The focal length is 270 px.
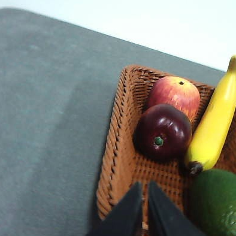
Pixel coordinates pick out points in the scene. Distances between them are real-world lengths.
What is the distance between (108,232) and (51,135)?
255mm

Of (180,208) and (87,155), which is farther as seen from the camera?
(87,155)

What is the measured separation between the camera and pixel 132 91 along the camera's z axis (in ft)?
1.23

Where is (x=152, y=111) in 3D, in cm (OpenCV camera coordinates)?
(3.9, -0.7, 29.8)

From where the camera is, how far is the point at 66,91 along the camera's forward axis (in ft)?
1.35

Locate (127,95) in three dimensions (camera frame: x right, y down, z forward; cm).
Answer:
(1.2, -2.7, 32.7)

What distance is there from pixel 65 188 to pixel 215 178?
0.469 feet

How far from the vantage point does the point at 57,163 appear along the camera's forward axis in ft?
0.95

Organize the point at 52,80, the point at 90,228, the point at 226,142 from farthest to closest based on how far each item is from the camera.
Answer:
the point at 52,80 > the point at 226,142 > the point at 90,228

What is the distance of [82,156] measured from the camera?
1.006 ft

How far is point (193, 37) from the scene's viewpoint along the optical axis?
0.67 metres

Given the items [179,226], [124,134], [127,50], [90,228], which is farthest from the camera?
[127,50]

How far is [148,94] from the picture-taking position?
0.37m

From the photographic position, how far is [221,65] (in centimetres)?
70.2

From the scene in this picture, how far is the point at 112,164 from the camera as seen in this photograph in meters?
0.21

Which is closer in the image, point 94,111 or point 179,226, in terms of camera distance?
point 179,226

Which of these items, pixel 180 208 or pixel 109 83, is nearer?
pixel 180 208

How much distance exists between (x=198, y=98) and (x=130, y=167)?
5.21 inches

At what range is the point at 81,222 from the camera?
238mm

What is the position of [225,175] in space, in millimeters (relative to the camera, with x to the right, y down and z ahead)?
(102, 55, 248)

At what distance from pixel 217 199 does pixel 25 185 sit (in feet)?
0.56

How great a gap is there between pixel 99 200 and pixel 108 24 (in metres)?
0.56

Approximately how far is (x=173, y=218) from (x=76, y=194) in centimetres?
18.9
